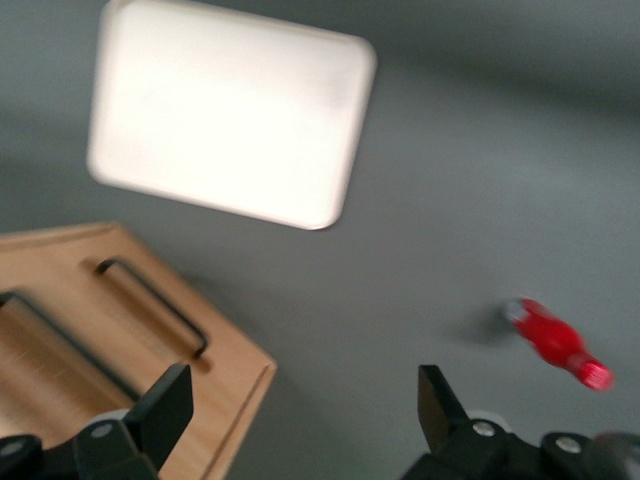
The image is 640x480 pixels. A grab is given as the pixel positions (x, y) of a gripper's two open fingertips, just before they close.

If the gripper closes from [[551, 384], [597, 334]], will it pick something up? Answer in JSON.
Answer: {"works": true}

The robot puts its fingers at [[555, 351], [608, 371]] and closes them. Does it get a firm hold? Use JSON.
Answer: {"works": true}

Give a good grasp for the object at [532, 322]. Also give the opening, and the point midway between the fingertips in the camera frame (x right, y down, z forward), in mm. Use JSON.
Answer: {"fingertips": [[563, 384], [590, 339]], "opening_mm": 58, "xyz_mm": [278, 134, 420]}

